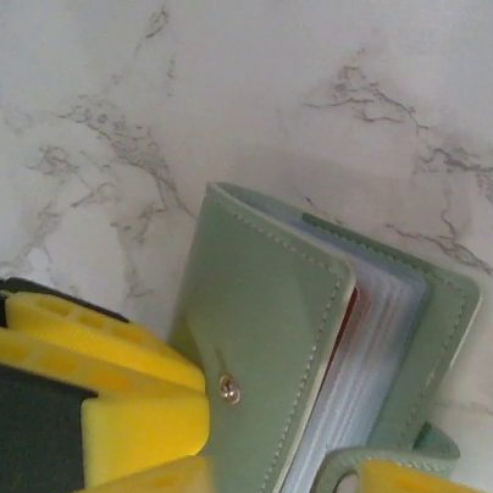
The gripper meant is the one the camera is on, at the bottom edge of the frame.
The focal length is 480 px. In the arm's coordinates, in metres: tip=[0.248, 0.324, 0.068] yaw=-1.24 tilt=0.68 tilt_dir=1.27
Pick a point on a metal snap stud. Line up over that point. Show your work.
Metal snap stud: at (227, 387)
Going straight down, the gripper lands at: (369, 427)
Gap right in the picture ≈ -0.037 m
Gap up in the picture ≈ 0.009 m
Picture right, in the arm's axes = (cos(yaw), sin(yaw)) = (cos(-1.24), sin(-1.24)) = (0.325, -0.946)
Picture up, in the arm's axes = (-sin(yaw), cos(yaw)) = (0.946, 0.325)
Move = gap right * picture right + gap up * picture up = -0.037 * (0.325, -0.946) + 0.009 * (0.946, 0.325) = (-0.004, 0.038) m
Target = tip + move = (0.248, 0.324) + (-0.004, 0.038) = (0.244, 0.362) m
Distance to move = sqrt((-0.004)^2 + 0.038^2) = 0.038 m
Lined up before moving (within 0.02 m)? 0.038 >= 0.02, so no
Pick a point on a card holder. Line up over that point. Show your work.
Card holder: at (265, 289)
Going straight down, the gripper lands at: (369, 427)
Gap right in the picture ≈ -0.023 m
Gap up in the picture ≈ 0.037 m
Picture right, in the arm's axes = (cos(yaw), sin(yaw)) = (cos(-1.24), sin(-1.24)) = (0.325, -0.946)
Picture up, in the arm's axes = (-sin(yaw), cos(yaw)) = (0.946, 0.325)
Move = gap right * picture right + gap up * picture up = -0.023 * (0.325, -0.946) + 0.037 * (0.946, 0.325) = (0.028, 0.034) m
Target = tip + move = (0.248, 0.324) + (0.028, 0.034) = (0.276, 0.358) m
Distance to move = sqrt(0.028^2 + 0.034^2) = 0.044 m
Lined up before moving (within 0.02 m)? 0.044 >= 0.02, so no
